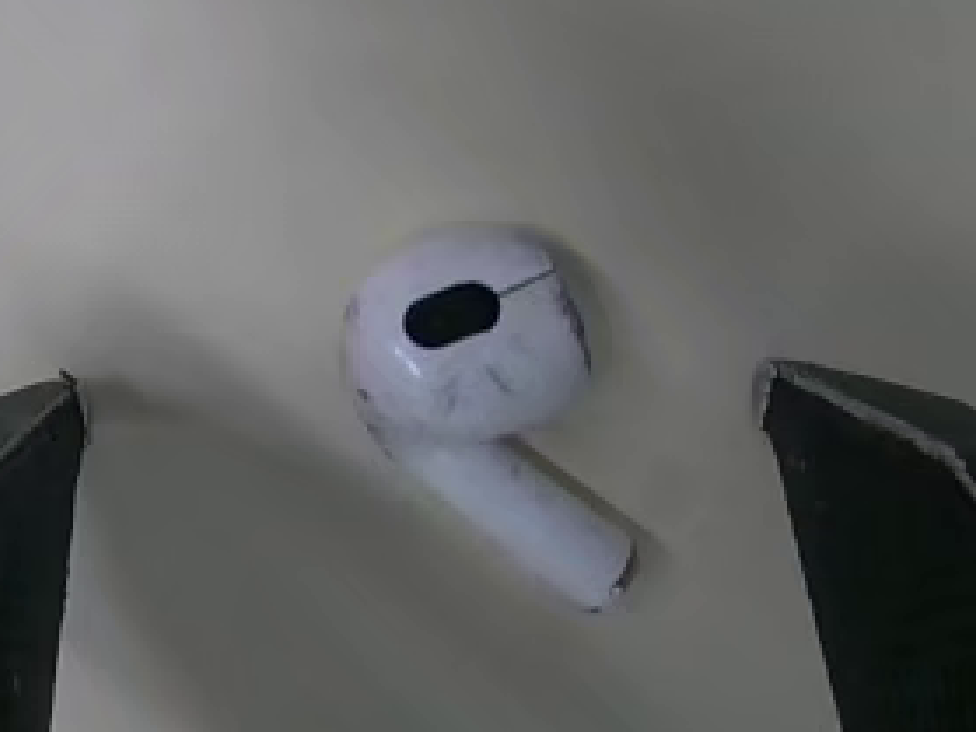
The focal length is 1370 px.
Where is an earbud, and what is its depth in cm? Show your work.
Pixel: (463, 337)
Edges: (437, 231), (512, 555)
Apparent span = sqrt((512 - 437)^2 + (555 - 231)^2) = 333 px
True span: about 2.5 cm
Depth = focal length * true span / apparent span = 1370 * 2.5 / 333 = 10.3 cm
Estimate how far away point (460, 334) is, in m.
0.099
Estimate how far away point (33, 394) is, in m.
0.102
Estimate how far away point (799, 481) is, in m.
0.100
